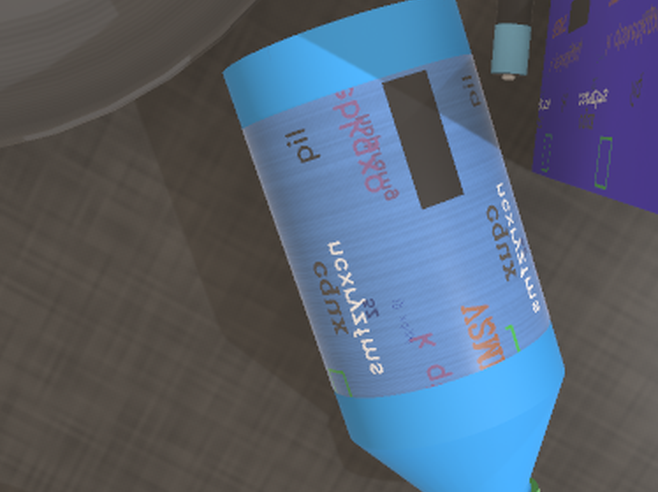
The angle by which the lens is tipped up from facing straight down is 9°.
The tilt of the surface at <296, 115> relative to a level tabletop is 27°.
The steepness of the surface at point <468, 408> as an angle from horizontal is 7°.
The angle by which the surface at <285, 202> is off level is 52°.
